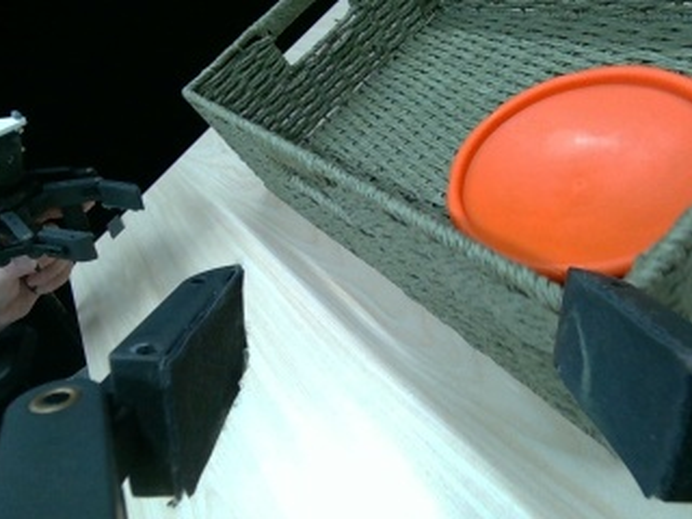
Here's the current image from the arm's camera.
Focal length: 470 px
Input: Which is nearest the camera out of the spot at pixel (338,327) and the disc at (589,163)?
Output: The disc at (589,163).
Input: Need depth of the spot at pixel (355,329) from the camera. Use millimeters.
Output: ~307mm.
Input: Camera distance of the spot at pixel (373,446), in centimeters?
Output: ~25.5cm.
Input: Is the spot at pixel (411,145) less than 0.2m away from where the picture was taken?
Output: No.
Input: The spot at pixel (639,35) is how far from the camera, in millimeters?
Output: ~315mm.
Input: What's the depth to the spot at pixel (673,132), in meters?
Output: ~0.241m.
